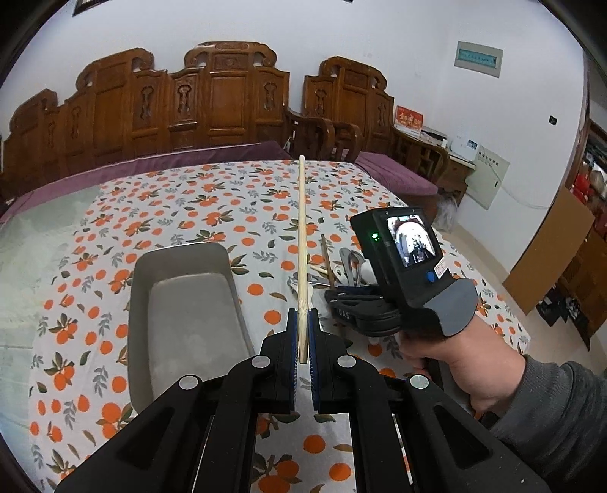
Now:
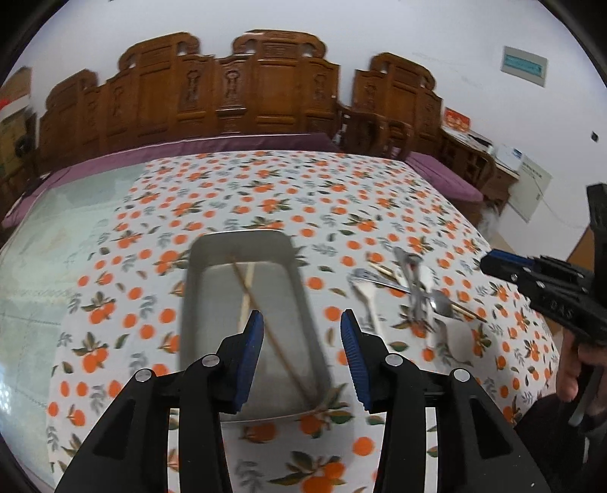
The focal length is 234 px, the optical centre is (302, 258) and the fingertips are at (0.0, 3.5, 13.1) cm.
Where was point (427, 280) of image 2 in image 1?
[369, 276]
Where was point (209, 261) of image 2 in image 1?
[156, 277]
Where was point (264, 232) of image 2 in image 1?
[202, 245]
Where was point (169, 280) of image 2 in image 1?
[122, 298]
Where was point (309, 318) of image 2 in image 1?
[248, 324]
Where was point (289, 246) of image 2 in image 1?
[226, 257]
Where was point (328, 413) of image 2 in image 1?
[274, 414]
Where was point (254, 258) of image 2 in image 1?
[196, 270]
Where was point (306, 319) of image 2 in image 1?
[244, 325]
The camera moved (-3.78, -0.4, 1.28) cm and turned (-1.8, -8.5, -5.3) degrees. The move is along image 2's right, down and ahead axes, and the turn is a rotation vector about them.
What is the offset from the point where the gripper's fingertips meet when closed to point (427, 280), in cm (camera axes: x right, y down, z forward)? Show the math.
Same point in image 1: (369, 276)
Lens distortion: too large to triangulate
Estimated depth ~ 31.1 cm
Right of the camera ~ 18.5 cm
Down from the camera ~ 3.4 cm
Offset = (right, down, depth) - fingertips = (18.5, 3.4, 31.1) - (0.0, 3.5, 13.1) = (18.5, -0.1, 18.0) cm
If I closed now, would that point be between the fingertips? no
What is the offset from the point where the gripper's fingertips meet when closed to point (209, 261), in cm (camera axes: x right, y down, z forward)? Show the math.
Same point in image 1: (156, 277)
Lens distortion: too large to triangulate
Estimated depth ~ 28.9 cm
Right of the camera ~ -12.2 cm
Down from the camera ~ 0.4 cm
Offset = (right, down, depth) - fingertips = (-12.2, 0.4, 28.9) - (0.0, 3.5, 13.1) = (-12.2, -3.1, 15.8) cm
If I closed now, would that point be between the fingertips? no
